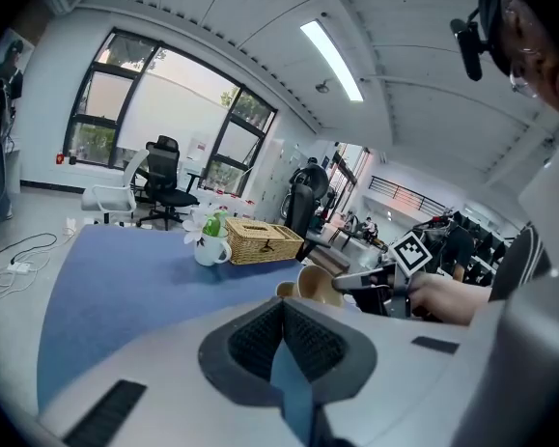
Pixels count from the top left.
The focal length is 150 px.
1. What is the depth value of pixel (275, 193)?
It's 3.11 meters away.
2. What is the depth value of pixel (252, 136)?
It's 2.89 meters away.
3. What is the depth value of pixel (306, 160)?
It's 3.21 meters away.
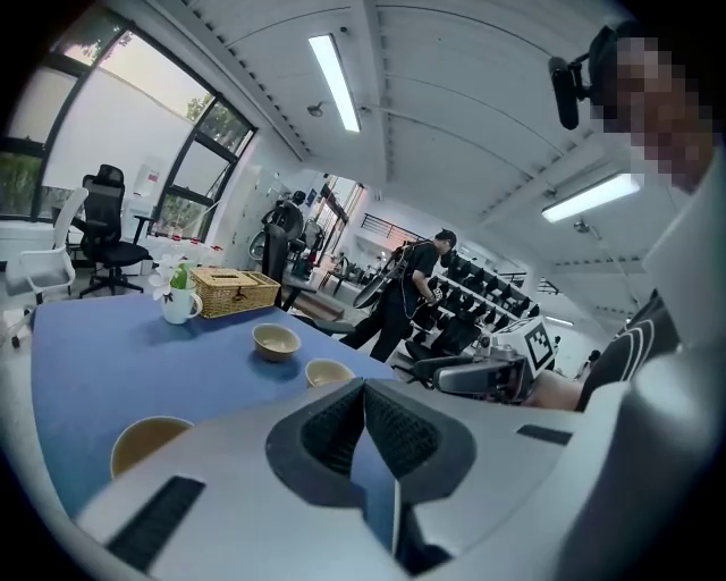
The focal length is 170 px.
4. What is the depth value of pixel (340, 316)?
It's 2.99 meters away.
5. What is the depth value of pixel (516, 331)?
It's 0.18 meters away.
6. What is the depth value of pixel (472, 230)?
It's 2.79 meters away.
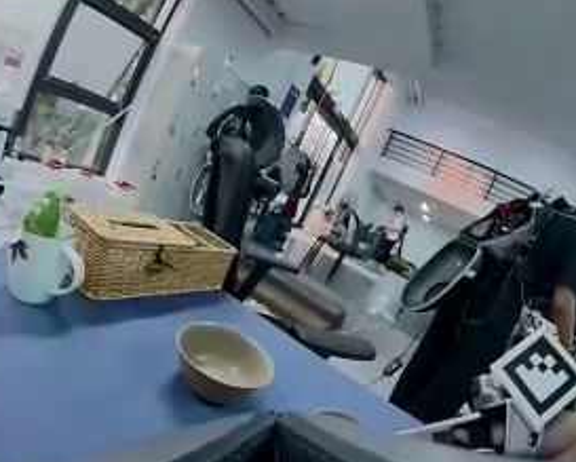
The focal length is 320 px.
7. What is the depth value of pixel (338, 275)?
It's 3.77 meters away.
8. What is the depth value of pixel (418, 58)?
It's 2.92 meters away.
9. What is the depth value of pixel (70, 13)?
It's 2.06 meters away.
